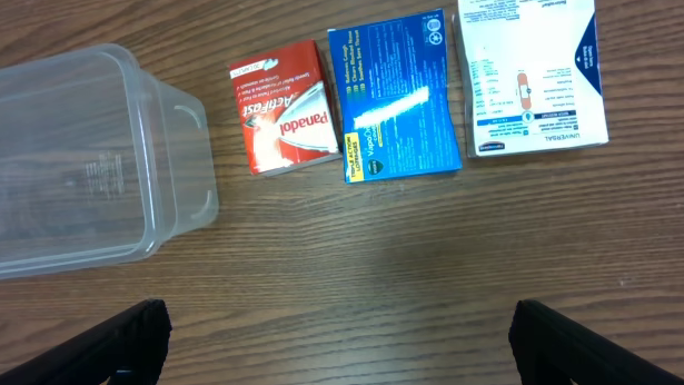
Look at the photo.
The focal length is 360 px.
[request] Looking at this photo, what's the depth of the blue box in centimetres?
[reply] 25.1 cm
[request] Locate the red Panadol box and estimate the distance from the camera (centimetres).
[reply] 287,121, 26.7 cm
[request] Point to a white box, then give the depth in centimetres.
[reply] 529,71, 22.9 cm
